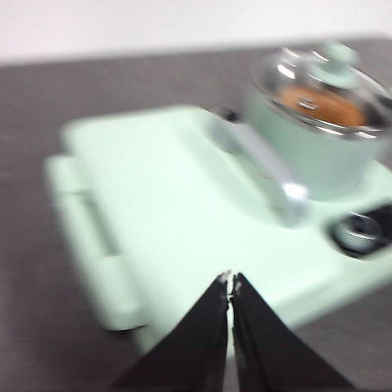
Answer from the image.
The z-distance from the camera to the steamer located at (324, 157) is 358 mm.
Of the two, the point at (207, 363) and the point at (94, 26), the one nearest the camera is the point at (207, 363).
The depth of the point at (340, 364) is 327 mm.
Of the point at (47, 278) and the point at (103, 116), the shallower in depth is the point at (47, 278).
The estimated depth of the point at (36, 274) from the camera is 362 mm.
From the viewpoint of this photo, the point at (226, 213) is 319 mm away.
